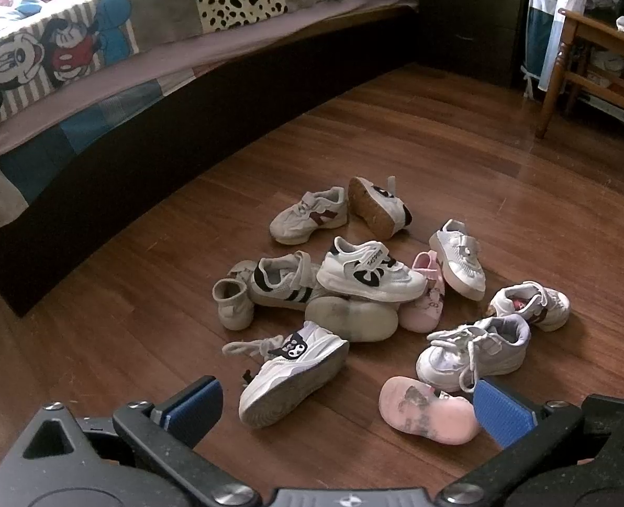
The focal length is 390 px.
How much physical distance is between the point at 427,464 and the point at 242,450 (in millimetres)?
239

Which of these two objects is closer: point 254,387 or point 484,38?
point 254,387

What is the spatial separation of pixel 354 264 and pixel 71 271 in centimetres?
61.1

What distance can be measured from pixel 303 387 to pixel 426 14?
159.5 centimetres

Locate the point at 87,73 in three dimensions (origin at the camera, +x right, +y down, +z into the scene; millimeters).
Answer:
(-467, -372, 648)

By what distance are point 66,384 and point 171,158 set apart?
545 mm

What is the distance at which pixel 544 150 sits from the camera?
3.228 feet

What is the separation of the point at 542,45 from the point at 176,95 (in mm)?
1259

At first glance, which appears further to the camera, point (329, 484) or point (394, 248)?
point (394, 248)

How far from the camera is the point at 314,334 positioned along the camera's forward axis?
1.662 ft

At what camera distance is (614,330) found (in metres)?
0.529

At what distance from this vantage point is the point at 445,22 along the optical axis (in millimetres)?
1381

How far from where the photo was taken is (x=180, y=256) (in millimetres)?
738

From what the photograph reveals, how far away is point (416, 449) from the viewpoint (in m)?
0.441

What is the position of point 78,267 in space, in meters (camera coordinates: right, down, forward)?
(-0.506, 0.020, 0.743)

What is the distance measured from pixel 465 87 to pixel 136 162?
1205mm

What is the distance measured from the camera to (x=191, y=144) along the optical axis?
2.934ft

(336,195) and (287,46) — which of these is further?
(287,46)

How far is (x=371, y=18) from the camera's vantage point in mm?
1247

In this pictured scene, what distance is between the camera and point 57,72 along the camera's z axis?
593 mm

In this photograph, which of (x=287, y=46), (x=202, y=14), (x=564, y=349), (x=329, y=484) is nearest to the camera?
(x=329, y=484)

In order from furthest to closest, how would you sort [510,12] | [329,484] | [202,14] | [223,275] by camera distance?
1. [510,12]
2. [202,14]
3. [223,275]
4. [329,484]

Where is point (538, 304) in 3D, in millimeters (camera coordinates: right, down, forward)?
(334, 72, 511)
